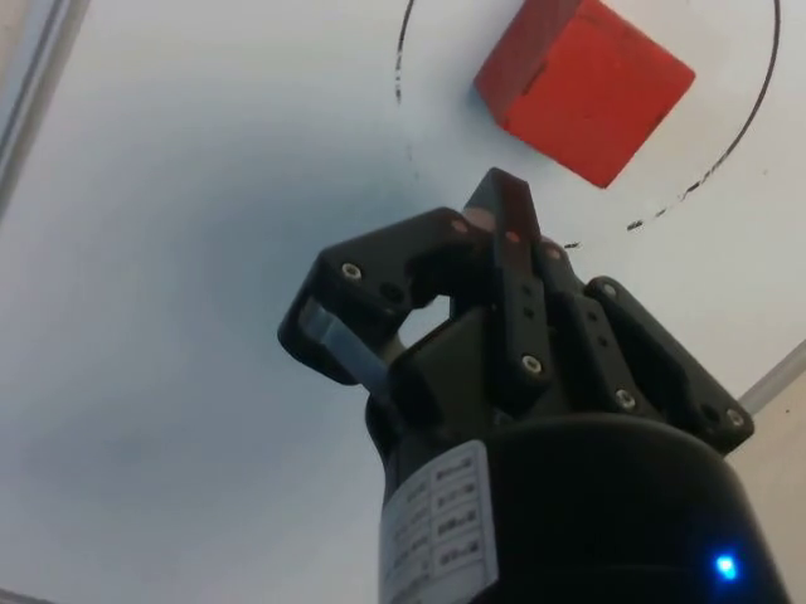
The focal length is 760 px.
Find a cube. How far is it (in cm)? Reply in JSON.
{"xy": [586, 86], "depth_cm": 25.9}
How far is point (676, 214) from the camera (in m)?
0.354
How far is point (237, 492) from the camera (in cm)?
43.1
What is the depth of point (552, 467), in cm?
11.4
